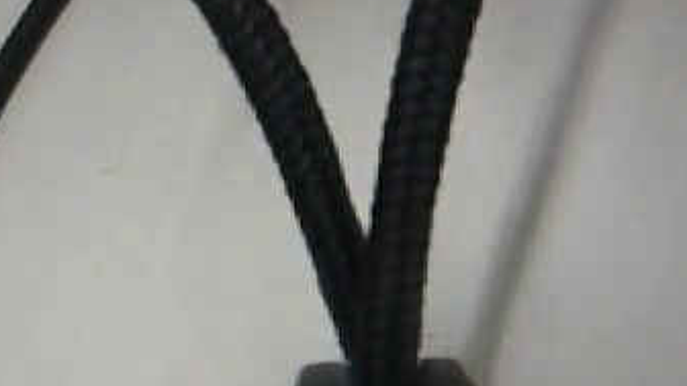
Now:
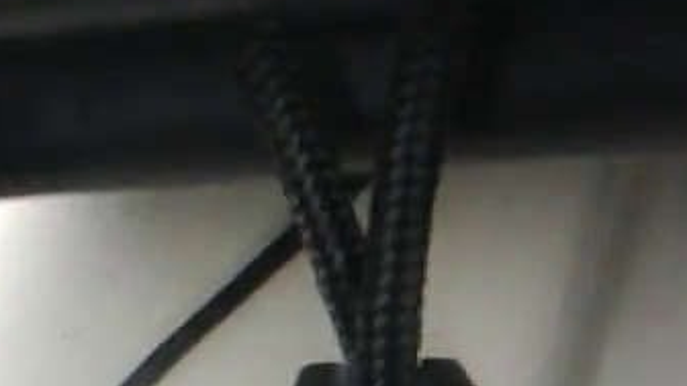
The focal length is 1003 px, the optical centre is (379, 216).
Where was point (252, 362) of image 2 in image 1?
out of view
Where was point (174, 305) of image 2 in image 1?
out of view
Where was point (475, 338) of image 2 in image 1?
out of view
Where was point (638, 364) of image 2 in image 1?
out of view
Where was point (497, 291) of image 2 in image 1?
out of view
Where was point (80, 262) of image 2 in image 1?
out of view
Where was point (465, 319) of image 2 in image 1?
out of view
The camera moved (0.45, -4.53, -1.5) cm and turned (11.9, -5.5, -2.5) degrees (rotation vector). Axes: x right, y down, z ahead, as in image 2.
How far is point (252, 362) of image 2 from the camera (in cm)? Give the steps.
Match in image 1: out of view, so can't triangulate
Depth: about 28.1 cm
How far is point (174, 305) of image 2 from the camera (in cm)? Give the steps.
Match in image 1: out of view, so can't triangulate
Depth: about 29.4 cm
